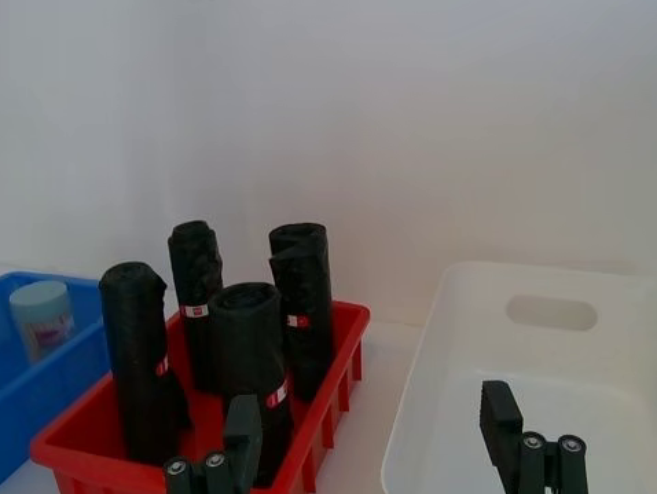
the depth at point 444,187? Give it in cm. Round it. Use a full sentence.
From the lens, point 444,187 is about 53 cm away.
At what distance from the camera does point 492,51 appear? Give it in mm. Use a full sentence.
Point 492,51 lies at roughly 471 mm from the camera.
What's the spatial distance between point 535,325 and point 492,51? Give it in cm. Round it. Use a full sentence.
Point 535,325 and point 492,51 sit about 25 cm from each other.
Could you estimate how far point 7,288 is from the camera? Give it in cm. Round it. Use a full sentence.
The depth of point 7,288 is 59 cm.
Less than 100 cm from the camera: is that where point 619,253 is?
yes
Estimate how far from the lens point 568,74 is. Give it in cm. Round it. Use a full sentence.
From where the picture was taken, point 568,74 is about 46 cm away.
